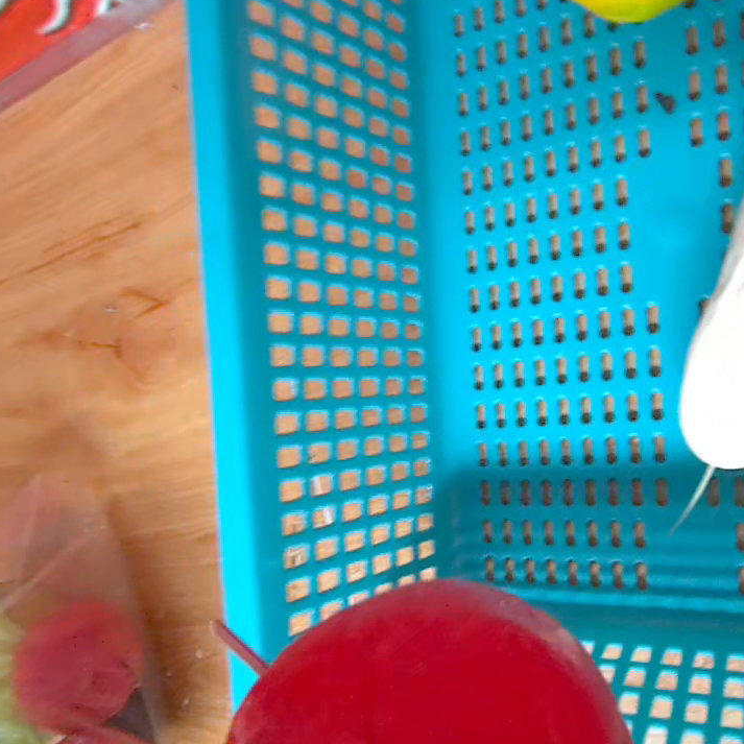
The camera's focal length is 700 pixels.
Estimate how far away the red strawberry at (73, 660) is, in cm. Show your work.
Physical size ≈ 5.7 cm
Edge pixels: (47, 618), (109, 717)
Apparent size = √((109 − 47)² + (717 − 618)²) = 117 px
Distance = focal length × physical size / apparent size = 700 × 5.7 / 117 = 34.1 cm
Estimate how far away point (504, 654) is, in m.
0.09
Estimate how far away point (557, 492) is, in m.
0.28
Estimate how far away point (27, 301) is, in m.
0.43
